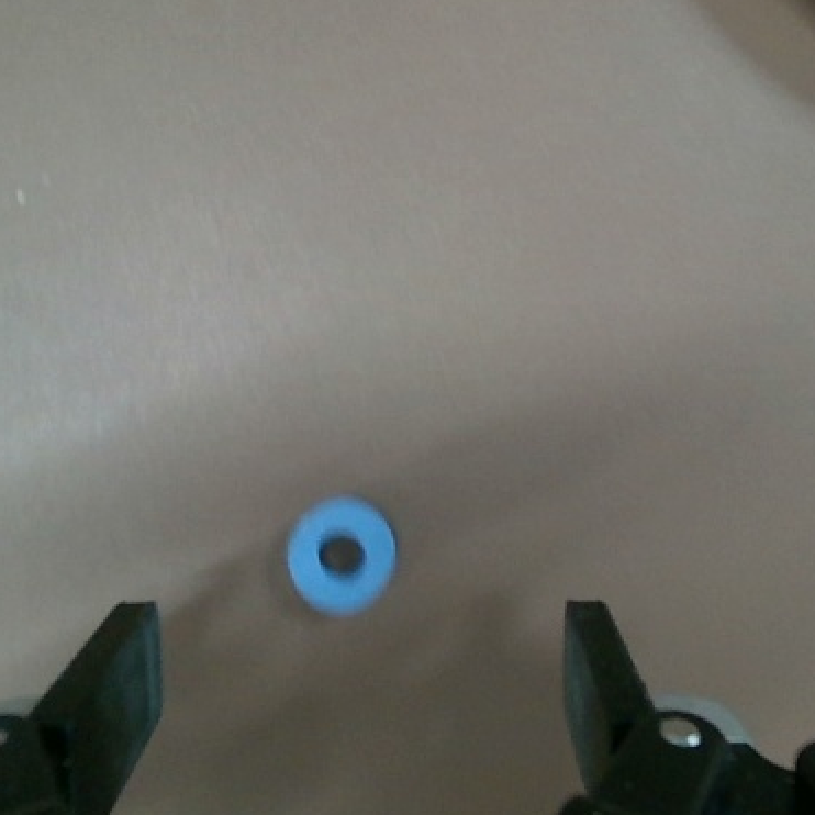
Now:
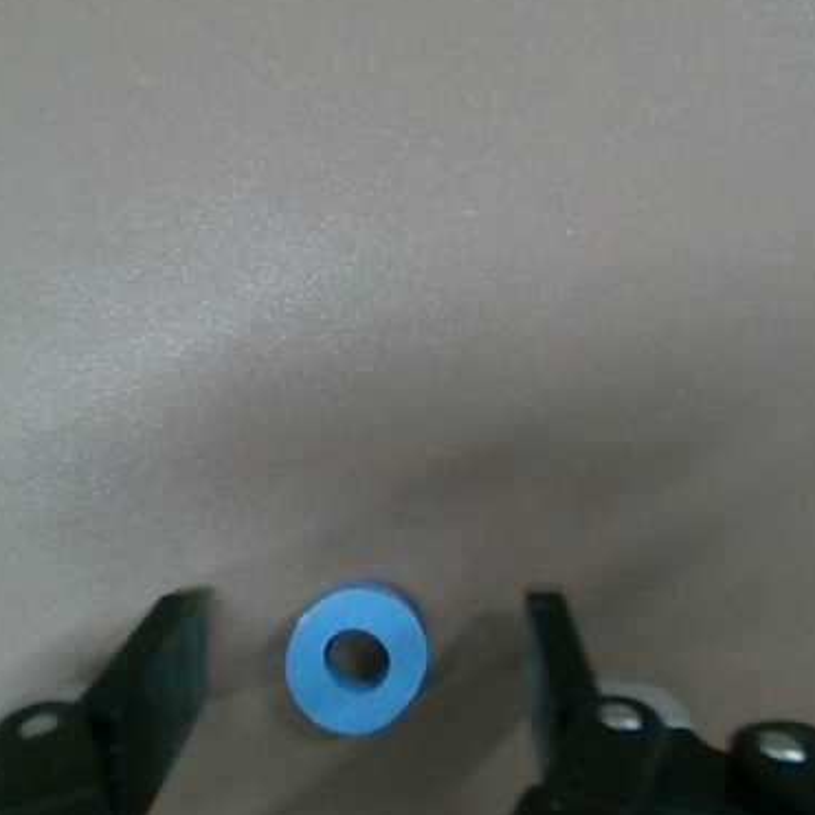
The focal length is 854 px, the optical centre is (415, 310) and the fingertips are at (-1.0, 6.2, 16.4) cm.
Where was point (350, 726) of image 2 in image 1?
[339, 609]
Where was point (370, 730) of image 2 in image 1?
[355, 612]
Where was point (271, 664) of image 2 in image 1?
[275, 562]
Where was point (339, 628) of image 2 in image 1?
[327, 532]
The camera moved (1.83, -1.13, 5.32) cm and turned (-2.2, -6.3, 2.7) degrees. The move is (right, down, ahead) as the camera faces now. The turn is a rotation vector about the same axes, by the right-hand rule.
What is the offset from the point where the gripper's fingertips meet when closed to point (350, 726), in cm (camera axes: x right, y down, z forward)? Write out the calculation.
Match in image 1: (339, 609)
Lens distortion: small
With the camera's turn undone = (339, 609) rotated by (2.2, 6.3, -2.7) degrees = (447, 573)
Disparity in y = 573 - 726 = -153 px
Pixels from centre = 573 - 310 = 263 px
Depth = (focal length * move down - pixels from centre * move ahead) / disparity = (854 * (-1.13) - 263 * 5.32) / (-153) = (-965.02 - 1399.16) / (-153) = -2364.18 / (-153) = 15.5 cm
Right of the camera = (x - centre x) * depth / focal length = (350 - 415) * 15.5 / 854 = -1.2 cm
Down from the camera = (y - centre y) * depth / focal length = (726 - 310) * 15.5 / 854 = 7.6 cm
Offset = (right, down, depth) - fingertips = (-1.2, 7.6, 15.5) - (-1.0, 6.2, 16.4) = (-0.2, 1.4, -0.9) cm
Between the fingers? maybe
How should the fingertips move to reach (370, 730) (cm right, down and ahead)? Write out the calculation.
Match in image 1: (355, 612)
Lens distortion: small
With the camera's turn undone = (355, 612) rotated by (2.2, 6.3, -2.7) degrees = (462, 576)
Disparity in y = 576 - 730 = -154 px
Pixels from centre = 576 - 310 = 266 px
Depth = (focal length * move down - pixels from centre * move ahead) / disparity = (854 * (-1.13) - 266 * 5.32) / (-154) = (-965.02 - 1415.12) / (-154) = -2380.14 / (-154) = 15.5 cm
Right of the camera = (x - centre x) * depth / focal length = (370 - 415) * 15.5 / 854 = -0.8 cm
Down from the camera = (y - centre y) * depth / focal length = (730 - 310) * 15.5 / 854 = 7.6 cm
Offset = (right, down, depth) - fingertips = (-0.8, 7.6, 15.5) - (-1.0, 6.2, 16.4) = (0.2, 1.4, -0.9) cm
Between the fingers? maybe
